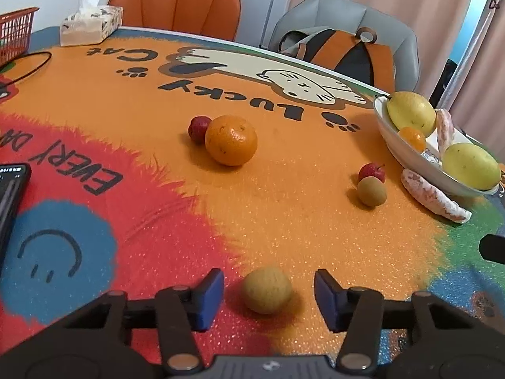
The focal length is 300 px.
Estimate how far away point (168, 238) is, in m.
0.181
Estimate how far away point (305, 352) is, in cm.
15.0
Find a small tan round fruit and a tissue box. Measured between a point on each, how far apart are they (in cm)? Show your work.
Small tan round fruit: at (267, 289), depth ≈ 15.2 cm
Tissue box: at (90, 22), depth ≈ 36.8 cm
Gap in the image plane ≈ 47.7 cm
Depth gap = 36.8 - 15.2 = 21.6 cm
Total distance = sqrt(gap in the image plane^2 + depth gap^2) = sqrt(47.7^2 + 21.6^2) = 52.4 cm
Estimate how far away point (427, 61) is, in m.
1.348
